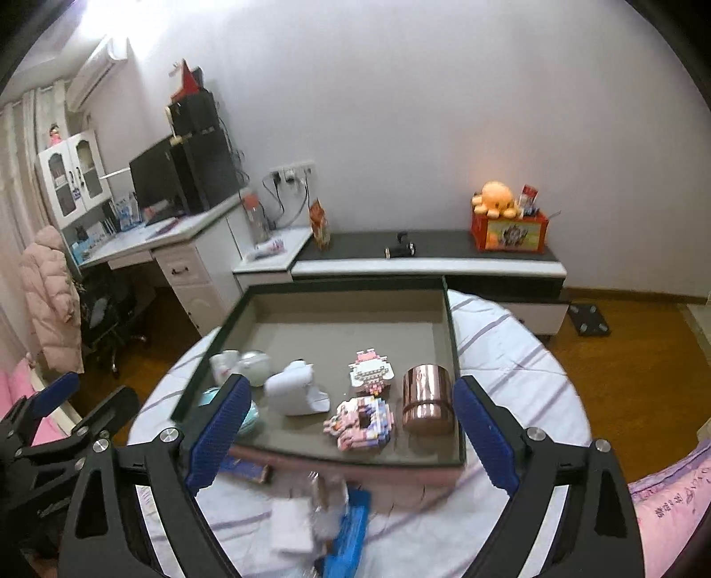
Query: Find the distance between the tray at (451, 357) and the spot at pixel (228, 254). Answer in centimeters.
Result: 115.9 cm.
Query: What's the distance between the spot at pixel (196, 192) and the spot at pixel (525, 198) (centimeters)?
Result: 149.9 cm.
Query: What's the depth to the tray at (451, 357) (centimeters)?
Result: 25.6 cm.
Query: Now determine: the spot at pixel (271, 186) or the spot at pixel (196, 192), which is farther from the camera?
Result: The spot at pixel (271, 186).
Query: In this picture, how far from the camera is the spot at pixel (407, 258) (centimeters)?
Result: 107.8 cm.
